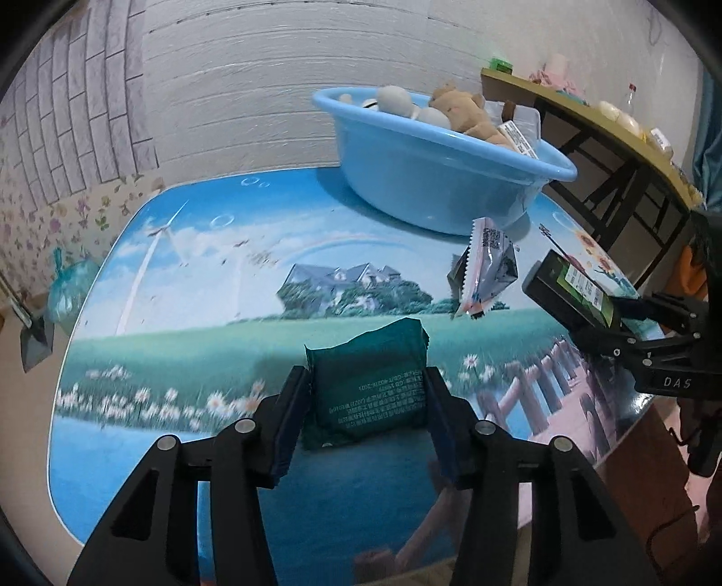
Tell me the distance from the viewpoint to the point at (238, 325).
14.5 cm or so.

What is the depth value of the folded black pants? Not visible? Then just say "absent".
absent

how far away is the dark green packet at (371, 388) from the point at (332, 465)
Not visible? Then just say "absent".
About 3.9 cm, straight-line.

